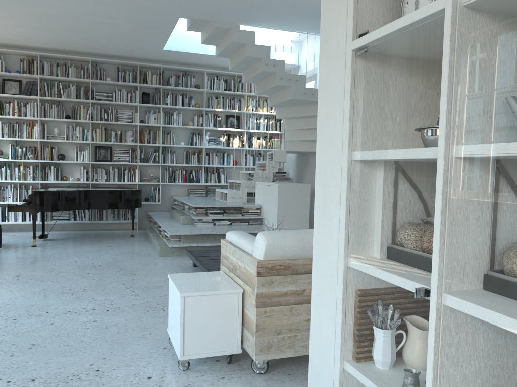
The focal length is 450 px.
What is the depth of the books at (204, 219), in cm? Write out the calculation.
Edges: (194, 218), (212, 219)
Real span ≈ 26.6 cm
Span in pixels = √((212 − 194)² + (219 − 218)²) = 18 px
Depth = focal length × real span ÷ span in pixels = 450 × 26.6 ÷ 18 = 665.0 cm
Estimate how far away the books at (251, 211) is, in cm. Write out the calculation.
Edges: (241, 210), (260, 210)
Real span ≈ 29.7 cm
Span in pixels = 260 − 241 = 19 px
Depth = focal length × real span ÷ span in pixels = 450 × 29.7 ÷ 19 = 703.4 cm
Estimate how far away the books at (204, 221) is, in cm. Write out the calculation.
Edges: (192, 222), (213, 221)
Real span ≈ 31.3 cm
Span in pixels = √((213 − 192)² + (222 − 221)²) = 21 px
Depth = focal length × real span ÷ span in pixels = 450 × 31.3 ÷ 21 = 670.7 cm
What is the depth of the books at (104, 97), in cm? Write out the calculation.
Edges: (95, 96), (111, 96)
Real span ≈ 29.7 cm
Span in pixels = 111 − 95 = 16 px
Depth = focal length × real span ÷ span in pixels = 450 × 29.7 ÷ 16 = 835.3 cm
